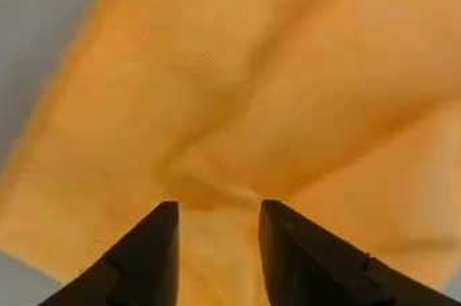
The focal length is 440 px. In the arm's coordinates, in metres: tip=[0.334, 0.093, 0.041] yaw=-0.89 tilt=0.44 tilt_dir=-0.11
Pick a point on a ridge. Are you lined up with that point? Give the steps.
Ridge: pixel (214, 192)
Spot straight below the gripper: (168, 200)
Offset right in the image ≈ 0.015 m
Offset up in the image ≈ 0.002 m
Image right, in the arm's axes = (cos(yaw), sin(yaw)) = (cos(-0.89), sin(-0.89)) = (0.629, -0.777)
Image up, in the arm's axes = (-sin(yaw), cos(yaw)) = (0.777, 0.629)
Move = offset right × image right + offset up × image up = 0.015 × (0.629, -0.777) + 0.002 × (0.777, 0.629) = (0.011, -0.010) m
Target = tip + move = (0.334, 0.093) + (0.011, -0.010) = (0.345, 0.083) m
Distance to move = √(0.011² + (-0.010)²) = 0.015 m
Lined up (within 0.02 m)? 0.015 < 0.02, so yes
